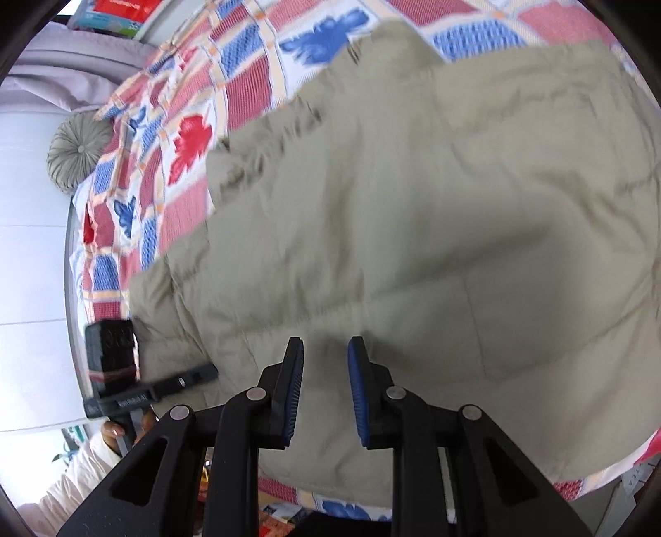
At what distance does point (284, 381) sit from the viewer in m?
0.090

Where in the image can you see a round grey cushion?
(79, 151)

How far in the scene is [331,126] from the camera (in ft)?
0.496

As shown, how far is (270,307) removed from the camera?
0.189 metres

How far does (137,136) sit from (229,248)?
58.8 centimetres

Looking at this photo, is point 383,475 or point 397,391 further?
point 383,475

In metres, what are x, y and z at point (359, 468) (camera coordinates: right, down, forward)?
(0.025, 0.128, 0.139)

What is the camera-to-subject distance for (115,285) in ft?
1.600

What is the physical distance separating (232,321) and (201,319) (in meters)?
0.052

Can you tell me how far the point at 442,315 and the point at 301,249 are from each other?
96mm

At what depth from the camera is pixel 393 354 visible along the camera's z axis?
138mm

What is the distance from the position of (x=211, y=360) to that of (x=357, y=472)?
188 mm

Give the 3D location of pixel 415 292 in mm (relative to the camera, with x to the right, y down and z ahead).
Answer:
(50, 6, 131)

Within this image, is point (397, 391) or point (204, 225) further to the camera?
point (204, 225)

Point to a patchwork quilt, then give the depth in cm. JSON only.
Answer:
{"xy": [186, 124], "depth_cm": 34.4}

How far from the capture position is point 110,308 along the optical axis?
1.550ft

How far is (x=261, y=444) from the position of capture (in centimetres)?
6.4

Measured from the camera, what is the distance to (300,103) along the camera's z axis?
173mm

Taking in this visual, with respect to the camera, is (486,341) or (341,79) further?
(341,79)

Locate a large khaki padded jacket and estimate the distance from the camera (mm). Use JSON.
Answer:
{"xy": [413, 231], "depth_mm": 127}
